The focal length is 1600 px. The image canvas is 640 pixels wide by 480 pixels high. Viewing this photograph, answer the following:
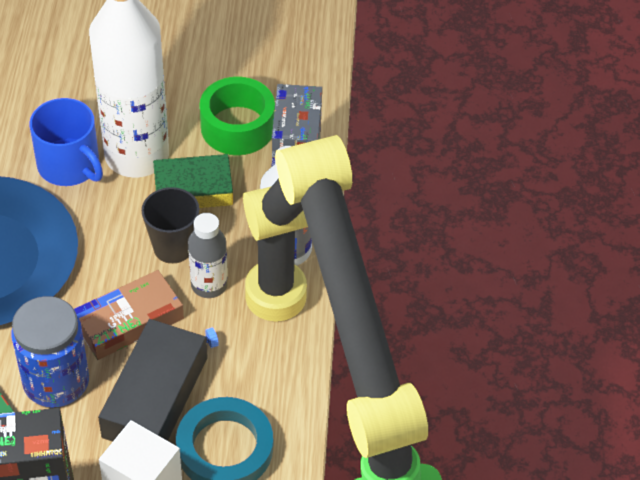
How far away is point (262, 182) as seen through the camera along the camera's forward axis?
197.6 centimetres

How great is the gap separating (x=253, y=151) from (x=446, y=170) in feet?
3.210

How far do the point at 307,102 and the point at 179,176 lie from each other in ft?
0.688

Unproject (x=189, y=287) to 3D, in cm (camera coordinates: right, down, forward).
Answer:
(-16.7, 6.1, 203.6)

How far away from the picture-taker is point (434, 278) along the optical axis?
293.5cm

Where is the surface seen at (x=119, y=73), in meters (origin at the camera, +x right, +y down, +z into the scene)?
(-0.250, -0.207, 1.988)

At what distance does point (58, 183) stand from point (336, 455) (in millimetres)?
813

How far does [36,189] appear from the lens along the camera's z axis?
2103 mm

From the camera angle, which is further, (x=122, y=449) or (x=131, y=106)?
(x=131, y=106)

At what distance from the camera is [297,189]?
1632 mm

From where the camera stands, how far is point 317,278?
2051 millimetres

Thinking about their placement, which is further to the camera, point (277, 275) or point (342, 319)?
point (277, 275)

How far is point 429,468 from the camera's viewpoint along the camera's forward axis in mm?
1684

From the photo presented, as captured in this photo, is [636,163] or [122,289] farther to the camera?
[636,163]

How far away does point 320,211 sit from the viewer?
162.7 centimetres

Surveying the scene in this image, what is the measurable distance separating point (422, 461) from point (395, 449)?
1.128m

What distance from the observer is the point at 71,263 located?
2030mm
